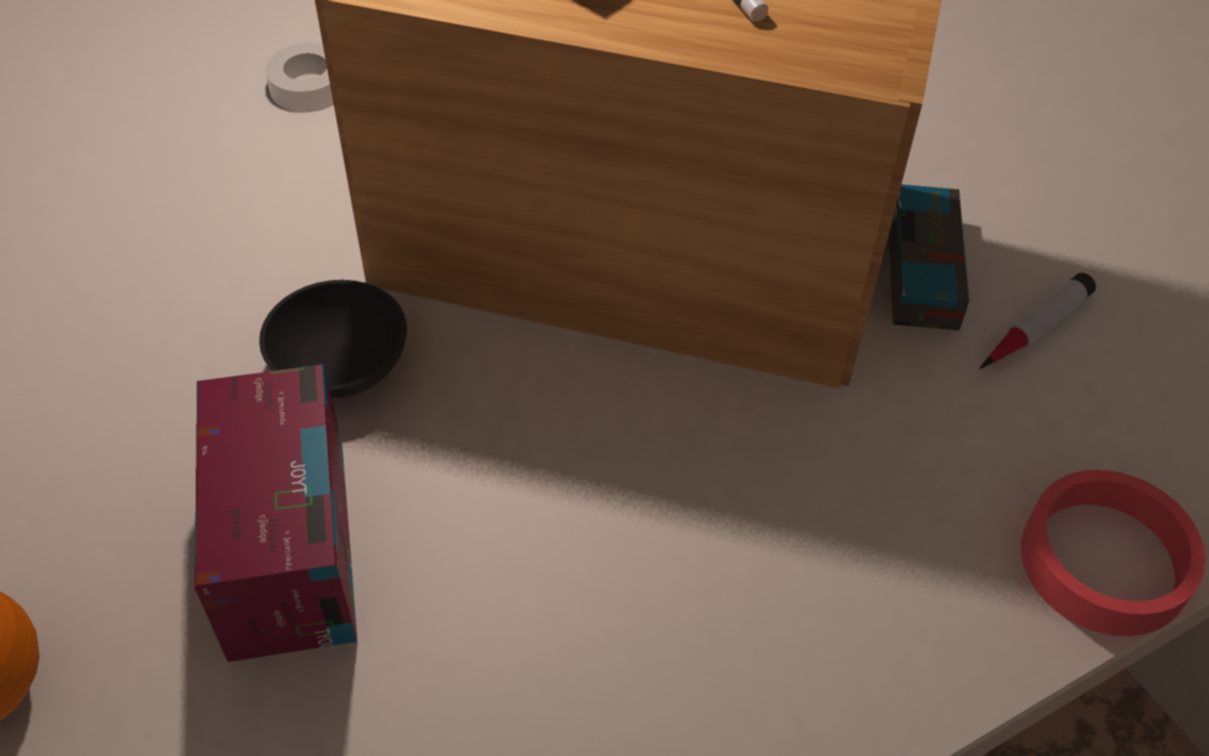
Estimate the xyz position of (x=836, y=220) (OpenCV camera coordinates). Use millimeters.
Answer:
(123, -84, 692)

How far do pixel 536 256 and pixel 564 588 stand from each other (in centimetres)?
20.1

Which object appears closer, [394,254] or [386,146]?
[386,146]

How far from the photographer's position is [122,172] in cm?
90.3

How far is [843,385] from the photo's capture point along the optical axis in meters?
0.794

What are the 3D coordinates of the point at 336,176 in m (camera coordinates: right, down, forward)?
(-0.186, -0.140, 0.905)

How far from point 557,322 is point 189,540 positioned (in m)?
0.255

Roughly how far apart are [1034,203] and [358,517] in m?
0.508

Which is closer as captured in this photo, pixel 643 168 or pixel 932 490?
pixel 643 168

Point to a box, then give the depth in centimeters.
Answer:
(928, 259), 82.3 centimeters

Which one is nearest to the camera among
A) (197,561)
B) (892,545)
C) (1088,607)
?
(197,561)

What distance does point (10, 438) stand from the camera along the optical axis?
2.487ft

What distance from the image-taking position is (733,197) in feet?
2.293

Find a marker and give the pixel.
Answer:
(1044, 317)

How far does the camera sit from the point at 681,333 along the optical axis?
0.793 m

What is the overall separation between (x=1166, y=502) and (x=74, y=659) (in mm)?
590

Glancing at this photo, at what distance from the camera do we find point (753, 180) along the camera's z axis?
686mm

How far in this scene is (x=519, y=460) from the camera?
755 mm

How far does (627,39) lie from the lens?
655 mm
